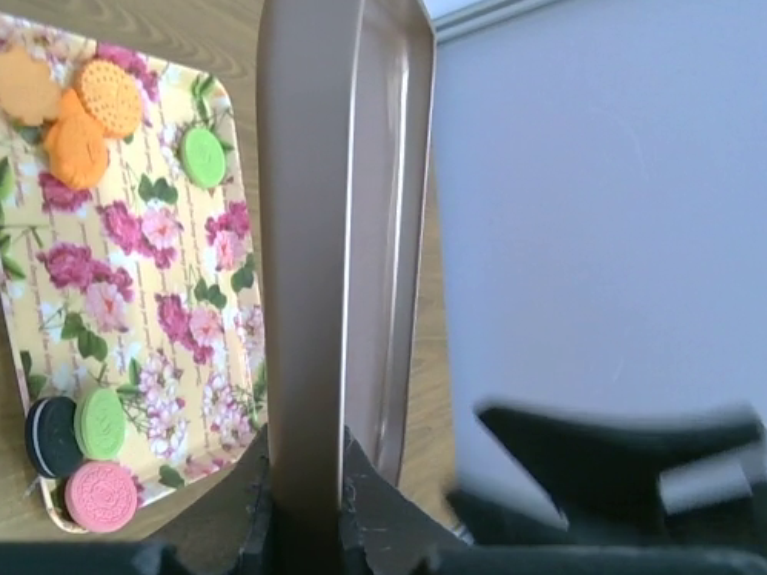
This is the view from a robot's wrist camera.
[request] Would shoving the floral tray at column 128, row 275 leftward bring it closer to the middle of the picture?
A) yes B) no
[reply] B) no
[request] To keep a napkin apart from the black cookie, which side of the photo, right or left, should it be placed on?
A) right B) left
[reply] A) right
